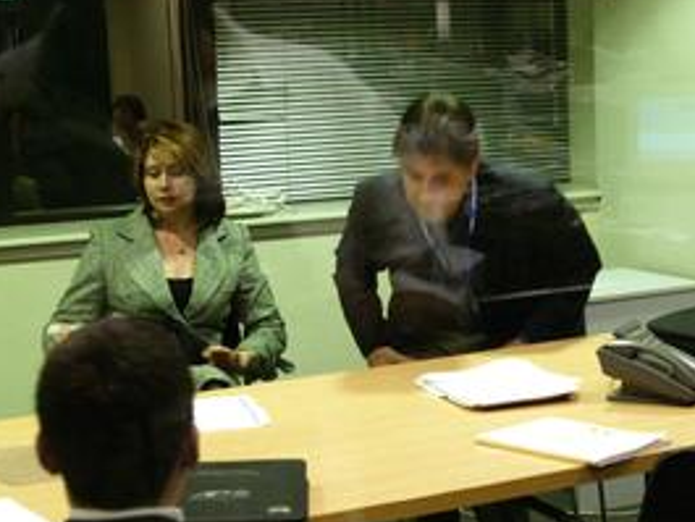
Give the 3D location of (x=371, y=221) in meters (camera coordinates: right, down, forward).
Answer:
(0.07, -0.11, 4.41)

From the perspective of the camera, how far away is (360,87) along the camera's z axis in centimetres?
524

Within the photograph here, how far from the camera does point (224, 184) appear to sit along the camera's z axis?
197 inches

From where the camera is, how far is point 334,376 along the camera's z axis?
3.69 metres

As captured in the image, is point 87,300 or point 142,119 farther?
point 142,119

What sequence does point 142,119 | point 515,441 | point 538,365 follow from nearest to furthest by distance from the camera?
1. point 515,441
2. point 538,365
3. point 142,119

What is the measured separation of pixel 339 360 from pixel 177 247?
41.2 inches

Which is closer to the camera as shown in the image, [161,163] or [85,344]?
[85,344]

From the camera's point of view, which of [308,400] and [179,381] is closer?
[179,381]

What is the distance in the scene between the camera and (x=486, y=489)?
274 centimetres

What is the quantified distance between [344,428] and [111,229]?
117cm

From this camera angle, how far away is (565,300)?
426 centimetres

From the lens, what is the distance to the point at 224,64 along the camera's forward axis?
5.03 metres

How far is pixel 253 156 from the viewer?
5.07m

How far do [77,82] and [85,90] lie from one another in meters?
0.04

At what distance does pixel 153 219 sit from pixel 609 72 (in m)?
1.95

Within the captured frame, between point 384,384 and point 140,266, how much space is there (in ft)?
2.63

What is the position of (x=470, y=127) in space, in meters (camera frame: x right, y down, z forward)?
(0.35, -0.38, 4.43)

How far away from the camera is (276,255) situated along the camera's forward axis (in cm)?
501

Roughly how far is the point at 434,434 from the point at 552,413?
303 millimetres

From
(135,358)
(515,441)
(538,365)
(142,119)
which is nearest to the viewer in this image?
(135,358)

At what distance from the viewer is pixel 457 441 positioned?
3055 mm

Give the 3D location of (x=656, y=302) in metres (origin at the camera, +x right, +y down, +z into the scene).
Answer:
(0.99, 0.13, 5.01)
